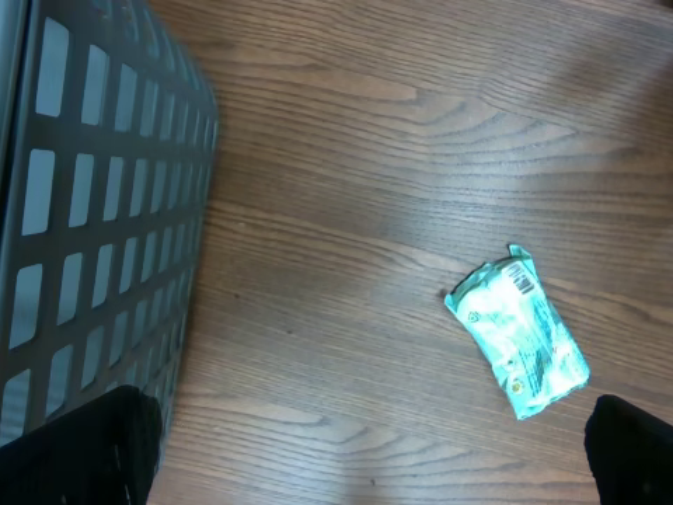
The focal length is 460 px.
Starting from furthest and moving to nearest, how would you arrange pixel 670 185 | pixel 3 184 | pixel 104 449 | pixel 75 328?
pixel 670 185, pixel 75 328, pixel 3 184, pixel 104 449

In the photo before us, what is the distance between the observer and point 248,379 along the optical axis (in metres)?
0.399

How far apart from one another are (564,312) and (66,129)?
363 millimetres

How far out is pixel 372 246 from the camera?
0.374 meters

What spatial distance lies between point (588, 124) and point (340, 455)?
347 mm

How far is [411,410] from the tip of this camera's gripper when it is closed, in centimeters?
31.8

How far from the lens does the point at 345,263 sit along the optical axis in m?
0.378

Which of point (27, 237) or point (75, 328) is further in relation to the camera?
point (75, 328)

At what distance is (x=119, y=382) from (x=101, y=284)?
0.071 metres

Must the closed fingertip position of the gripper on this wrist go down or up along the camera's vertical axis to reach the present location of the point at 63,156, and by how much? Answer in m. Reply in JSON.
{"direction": "up", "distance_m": 0.064}

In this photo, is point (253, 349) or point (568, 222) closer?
point (568, 222)

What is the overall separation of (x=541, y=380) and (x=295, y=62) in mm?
315

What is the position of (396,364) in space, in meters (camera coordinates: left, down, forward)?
(-0.051, 0.095, 0.386)

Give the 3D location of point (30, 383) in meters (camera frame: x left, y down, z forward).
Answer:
(0.099, 0.043, 0.154)

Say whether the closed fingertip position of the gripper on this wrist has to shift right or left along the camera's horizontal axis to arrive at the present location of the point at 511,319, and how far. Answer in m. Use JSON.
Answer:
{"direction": "right", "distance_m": 0.131}

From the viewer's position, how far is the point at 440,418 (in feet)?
1.278

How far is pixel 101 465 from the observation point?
0.275ft

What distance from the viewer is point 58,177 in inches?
5.82

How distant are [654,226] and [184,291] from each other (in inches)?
14.69

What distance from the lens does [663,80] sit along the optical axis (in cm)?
33.7

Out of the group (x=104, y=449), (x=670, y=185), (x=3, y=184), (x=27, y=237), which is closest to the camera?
(x=104, y=449)

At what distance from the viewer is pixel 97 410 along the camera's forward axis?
0.273 feet

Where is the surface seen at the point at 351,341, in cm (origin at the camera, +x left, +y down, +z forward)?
(-1.3, 7.5, 38.7)

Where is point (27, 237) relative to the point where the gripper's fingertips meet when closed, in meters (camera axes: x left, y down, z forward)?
(0.094, -0.038, 0.041)

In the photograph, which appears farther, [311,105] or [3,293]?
[311,105]

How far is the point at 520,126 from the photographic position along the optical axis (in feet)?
1.152

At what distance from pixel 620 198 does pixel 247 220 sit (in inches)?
11.97
